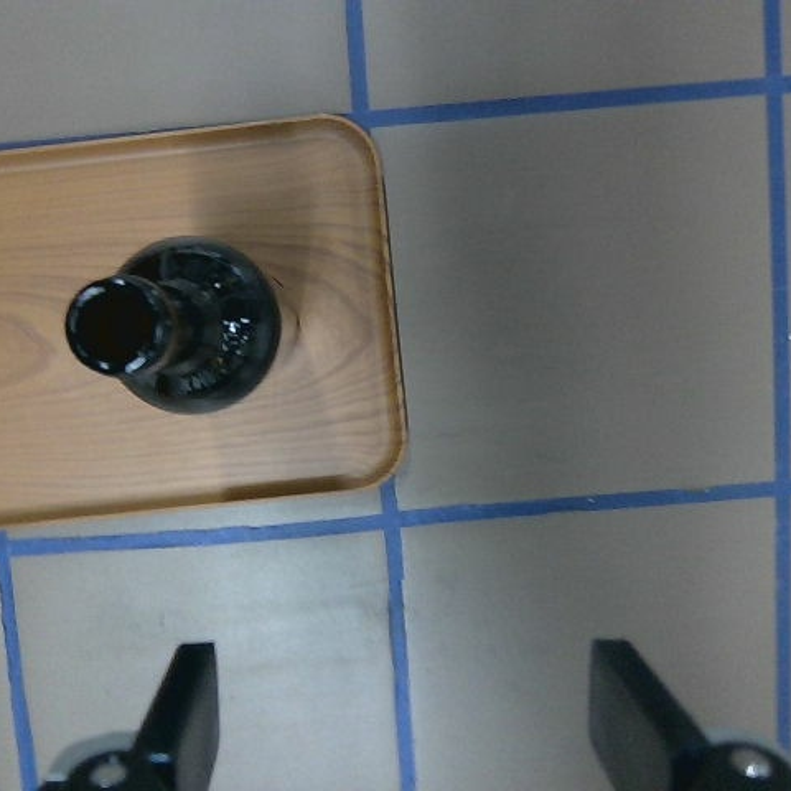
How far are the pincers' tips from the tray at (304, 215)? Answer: 13.2 in
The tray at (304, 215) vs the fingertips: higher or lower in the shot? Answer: higher
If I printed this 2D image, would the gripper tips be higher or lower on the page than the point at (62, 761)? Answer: higher
